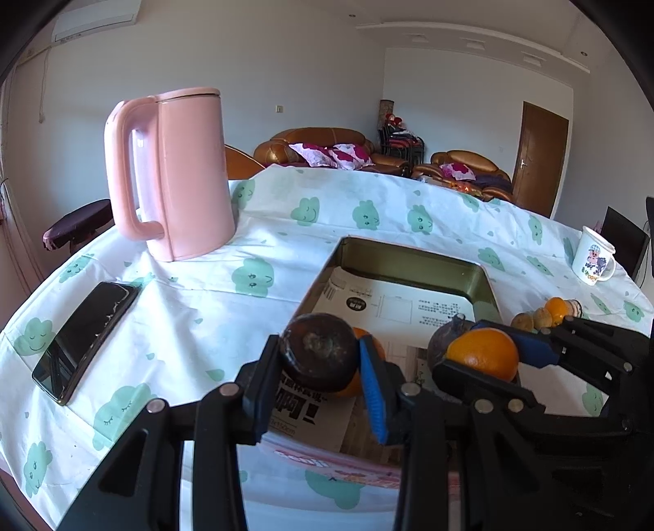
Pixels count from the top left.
What distance separates the spot at pixel (377, 206) from the camera? In inches, please. Round it. Answer in a sentence.
The estimated depth of the spot at pixel (377, 206) from the camera is 16 inches.
Am I right that the spot at pixel (426, 108) is closer to the camera than the spot at pixel (332, 407), or not?
No
At what distance from the camera does the spot at pixel (213, 92) appear? In inches, please. Round it. Answer in a sentence.
The spot at pixel (213, 92) lies at roughly 9 inches from the camera.
What is the depth value of the spot at pixel (490, 248)? In inches, please. Round it. Answer in a sentence.
The range from the camera to the spot at pixel (490, 248) is 14 inches.
Need depth of the spot at pixel (484, 384) from the camera. In inches, please. Round it. Answer in a sentence.
The range from the camera to the spot at pixel (484, 384) is 3 inches.
What distance separates the spot at pixel (399, 101) from the camera? In inches, please. Round it. Answer in a sentence.
Looking through the camera, the spot at pixel (399, 101) is about 140 inches away.
